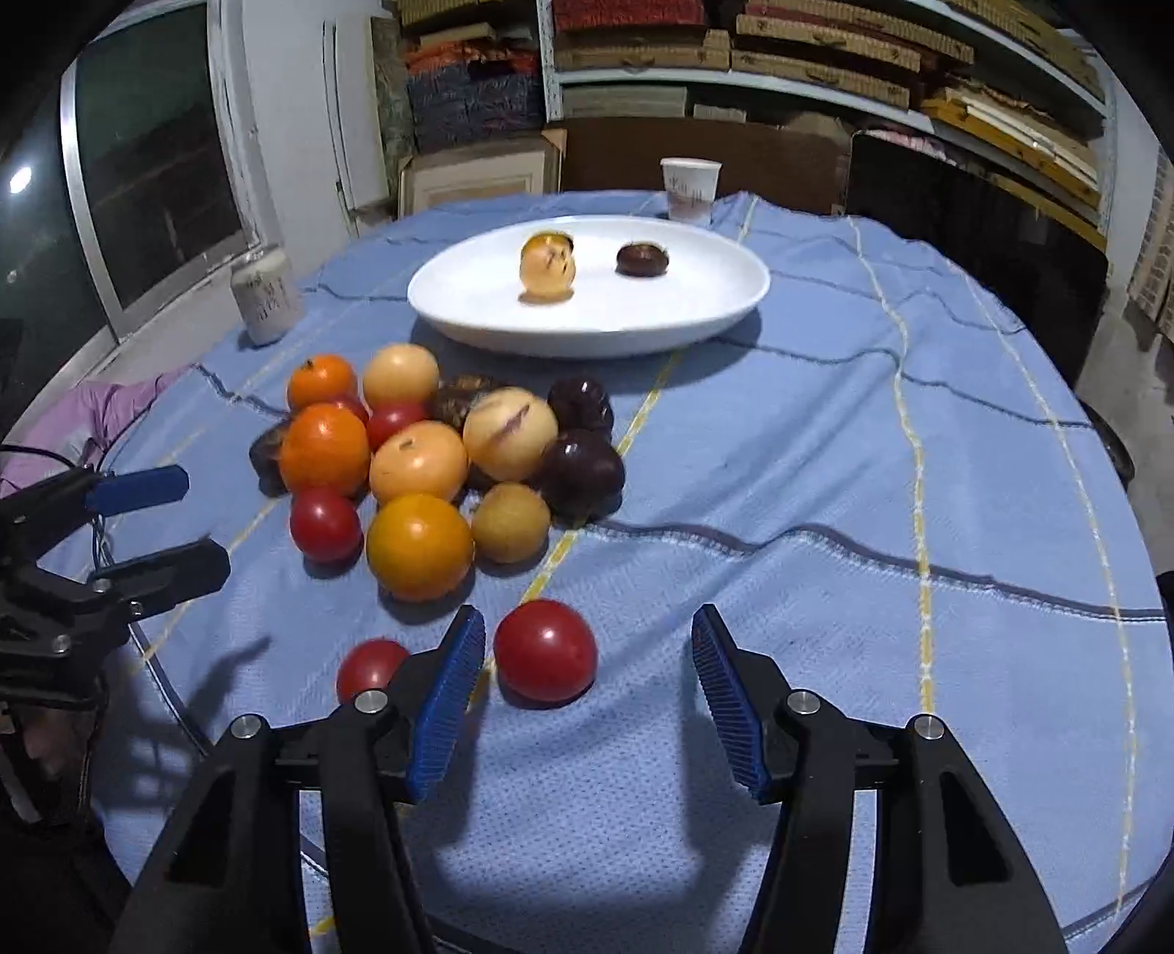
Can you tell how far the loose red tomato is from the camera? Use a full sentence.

The depth of the loose red tomato is 12.0cm.

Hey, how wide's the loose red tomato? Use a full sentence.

Edge to edge, the loose red tomato spans 3.0cm.

